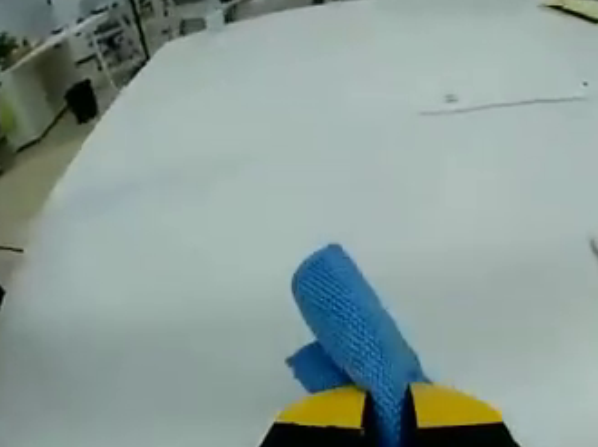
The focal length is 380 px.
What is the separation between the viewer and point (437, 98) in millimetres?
382

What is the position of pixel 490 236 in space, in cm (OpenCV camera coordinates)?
(12.8, 0.9, 23.6)

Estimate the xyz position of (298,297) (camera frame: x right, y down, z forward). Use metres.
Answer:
(-0.001, 0.026, 0.134)

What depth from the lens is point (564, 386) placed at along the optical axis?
0.152m

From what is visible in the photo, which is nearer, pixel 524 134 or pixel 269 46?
pixel 524 134

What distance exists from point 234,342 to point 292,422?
0.487 feet

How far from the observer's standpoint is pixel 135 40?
3.379 metres

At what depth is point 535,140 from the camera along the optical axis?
30.0cm

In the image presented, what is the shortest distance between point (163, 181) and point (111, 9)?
12.719 ft

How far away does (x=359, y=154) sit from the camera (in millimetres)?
332

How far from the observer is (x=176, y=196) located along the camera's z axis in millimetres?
349

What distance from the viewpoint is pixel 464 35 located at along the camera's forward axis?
0.525m

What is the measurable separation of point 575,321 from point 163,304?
26.9 centimetres

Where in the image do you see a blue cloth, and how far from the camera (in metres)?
(356,341), 0.114 metres

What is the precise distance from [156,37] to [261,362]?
4450 millimetres

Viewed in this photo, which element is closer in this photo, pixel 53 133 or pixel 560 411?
pixel 560 411

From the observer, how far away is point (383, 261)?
0.244m

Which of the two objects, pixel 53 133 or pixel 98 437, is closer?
pixel 98 437
